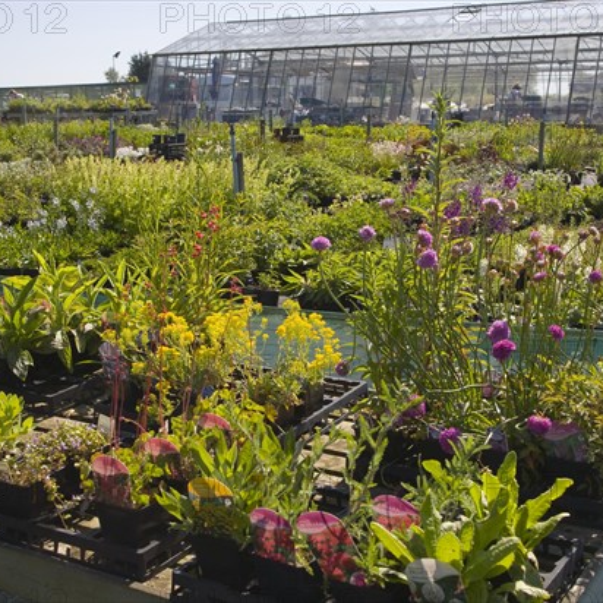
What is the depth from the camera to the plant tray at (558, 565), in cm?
203.5
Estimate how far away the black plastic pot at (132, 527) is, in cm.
210.2
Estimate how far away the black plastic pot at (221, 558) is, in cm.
195.1
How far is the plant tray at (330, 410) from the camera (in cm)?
310.2
